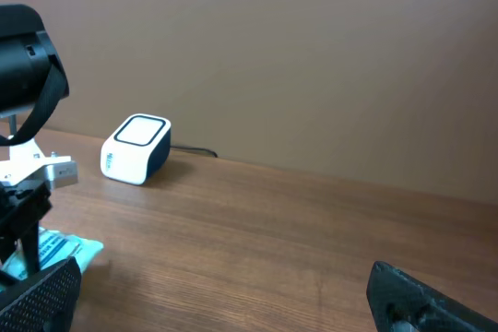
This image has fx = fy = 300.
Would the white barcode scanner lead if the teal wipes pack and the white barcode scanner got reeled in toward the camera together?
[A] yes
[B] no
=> B
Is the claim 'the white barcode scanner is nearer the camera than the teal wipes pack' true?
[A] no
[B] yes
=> A
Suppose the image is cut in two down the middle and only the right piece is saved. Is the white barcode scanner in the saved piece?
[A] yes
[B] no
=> B
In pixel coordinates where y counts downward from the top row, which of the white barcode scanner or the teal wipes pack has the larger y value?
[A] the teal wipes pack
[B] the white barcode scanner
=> A
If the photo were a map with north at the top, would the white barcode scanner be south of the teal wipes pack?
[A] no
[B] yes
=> A
